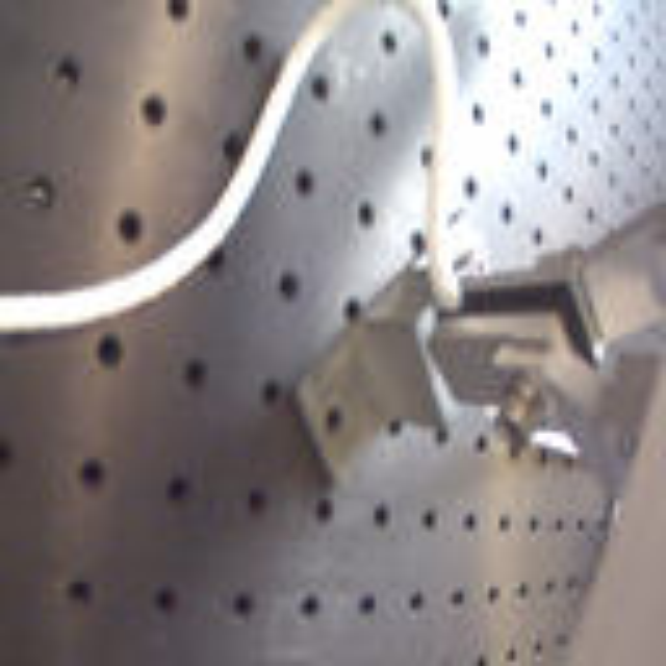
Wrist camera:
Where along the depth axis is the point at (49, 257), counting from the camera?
approximately 12.0 cm
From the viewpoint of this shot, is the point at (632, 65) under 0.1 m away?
no
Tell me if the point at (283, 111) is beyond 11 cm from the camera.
yes
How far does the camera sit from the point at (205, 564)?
approximately 14.6 cm
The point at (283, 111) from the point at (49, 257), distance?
approximately 7.1 cm
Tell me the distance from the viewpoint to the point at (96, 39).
approximately 12.4 cm
